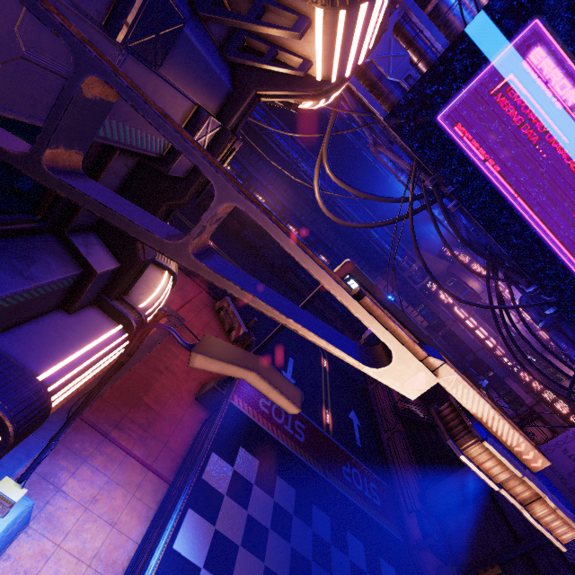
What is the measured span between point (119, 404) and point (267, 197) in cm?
2677

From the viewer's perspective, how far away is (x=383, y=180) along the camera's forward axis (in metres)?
49.8

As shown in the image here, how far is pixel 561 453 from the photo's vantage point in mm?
14633

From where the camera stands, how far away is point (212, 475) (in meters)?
8.91

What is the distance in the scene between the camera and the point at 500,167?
804 centimetres

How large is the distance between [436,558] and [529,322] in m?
28.6

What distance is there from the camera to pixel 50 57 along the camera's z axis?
146 cm

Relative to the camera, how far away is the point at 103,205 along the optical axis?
1009 mm

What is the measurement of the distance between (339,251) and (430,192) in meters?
20.5

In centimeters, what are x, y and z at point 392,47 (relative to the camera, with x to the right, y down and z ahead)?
(287, -659, 788)

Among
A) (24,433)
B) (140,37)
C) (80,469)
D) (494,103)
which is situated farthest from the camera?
(494,103)

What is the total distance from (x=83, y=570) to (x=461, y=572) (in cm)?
1534

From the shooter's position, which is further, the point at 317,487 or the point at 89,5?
the point at 317,487

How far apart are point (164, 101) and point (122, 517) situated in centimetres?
832

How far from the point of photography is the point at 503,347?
110 ft

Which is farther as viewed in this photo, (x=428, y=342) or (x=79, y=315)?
(x=428, y=342)

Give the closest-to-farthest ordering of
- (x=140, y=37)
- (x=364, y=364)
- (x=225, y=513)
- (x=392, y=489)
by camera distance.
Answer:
(x=364, y=364) → (x=140, y=37) → (x=225, y=513) → (x=392, y=489)

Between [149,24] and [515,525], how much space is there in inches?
818

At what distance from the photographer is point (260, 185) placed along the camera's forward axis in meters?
31.3

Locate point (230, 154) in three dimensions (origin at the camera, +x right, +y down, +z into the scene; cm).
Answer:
(-71, -166, 358)

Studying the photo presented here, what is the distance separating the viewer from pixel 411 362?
1064mm

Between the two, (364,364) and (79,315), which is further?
(79,315)

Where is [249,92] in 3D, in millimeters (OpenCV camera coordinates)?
(-413, -2106, 3113)
